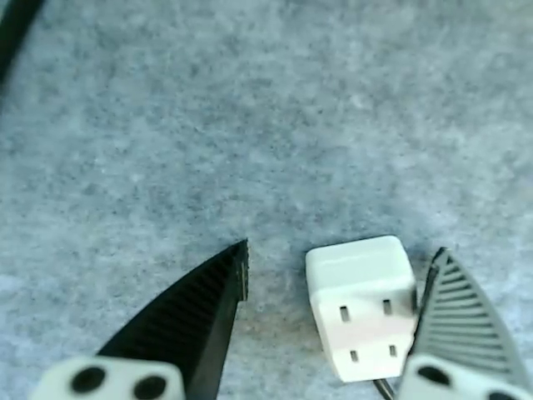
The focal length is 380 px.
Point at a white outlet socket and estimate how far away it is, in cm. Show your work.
Position in the image: (362, 304)
Endpoints: (314, 319), (416, 301)
Span in the image = √((416 − 314)² + (319 − 301)²) = 104 px
Real span ≈ 2.9 cm
Distance = focal length × real span ÷ span in the image = 380 × 2.9 ÷ 104 = 10.6 cm
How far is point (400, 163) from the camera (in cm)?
10.5
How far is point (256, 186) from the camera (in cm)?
10.9
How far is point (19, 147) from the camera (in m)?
0.105
